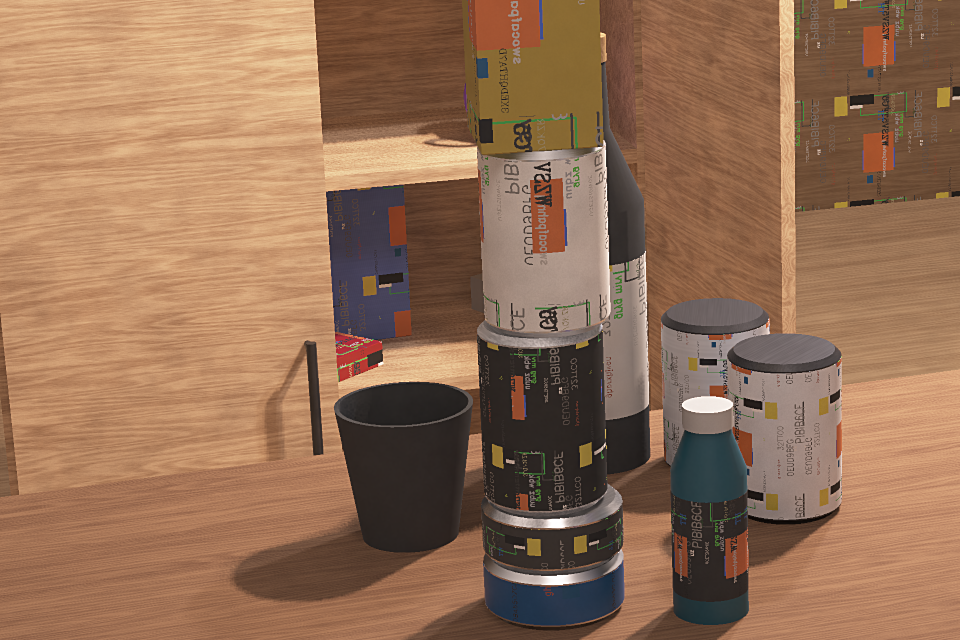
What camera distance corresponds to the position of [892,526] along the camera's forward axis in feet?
5.283

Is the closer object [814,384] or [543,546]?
[543,546]

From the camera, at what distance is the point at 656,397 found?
2.664 meters

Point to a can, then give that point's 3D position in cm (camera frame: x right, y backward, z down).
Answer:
(542, 421), at (3.6, -144.2, 5.9)

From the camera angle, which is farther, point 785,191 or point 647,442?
point 785,191

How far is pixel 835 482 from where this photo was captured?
5.332ft

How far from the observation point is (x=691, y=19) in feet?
7.986

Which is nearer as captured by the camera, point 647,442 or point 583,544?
point 583,544

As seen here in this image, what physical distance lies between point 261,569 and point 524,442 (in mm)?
234

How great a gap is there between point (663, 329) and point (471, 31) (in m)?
0.367

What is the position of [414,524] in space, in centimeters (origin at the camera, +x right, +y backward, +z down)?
(-4.2, -159.5, 13.1)

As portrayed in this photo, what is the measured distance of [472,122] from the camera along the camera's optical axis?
1.434 metres

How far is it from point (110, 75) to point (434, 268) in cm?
56.5

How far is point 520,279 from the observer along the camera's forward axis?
1.420 meters

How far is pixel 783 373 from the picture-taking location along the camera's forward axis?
158.7 centimetres

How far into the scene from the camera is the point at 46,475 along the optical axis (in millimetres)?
2553

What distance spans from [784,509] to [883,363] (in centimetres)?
254.5

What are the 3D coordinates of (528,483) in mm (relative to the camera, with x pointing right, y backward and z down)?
(28, -1454, 96)
